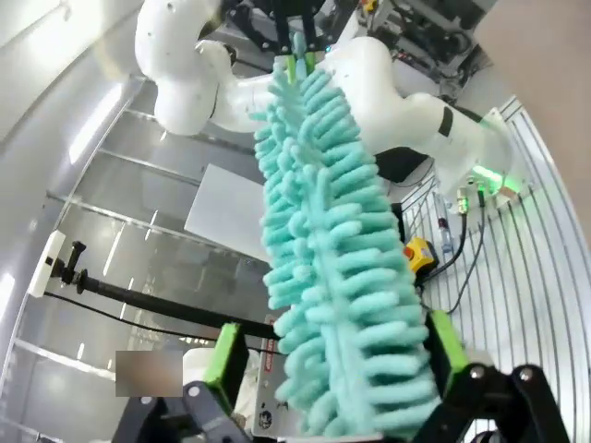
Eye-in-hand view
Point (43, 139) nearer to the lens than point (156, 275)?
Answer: Yes.
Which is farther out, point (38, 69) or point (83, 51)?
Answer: Point (83, 51).
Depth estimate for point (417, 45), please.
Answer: 1.77 m.
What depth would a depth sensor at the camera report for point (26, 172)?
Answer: 1.77 m.
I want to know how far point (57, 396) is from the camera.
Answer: 1.78 m.
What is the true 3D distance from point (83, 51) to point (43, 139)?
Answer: 0.70 m.
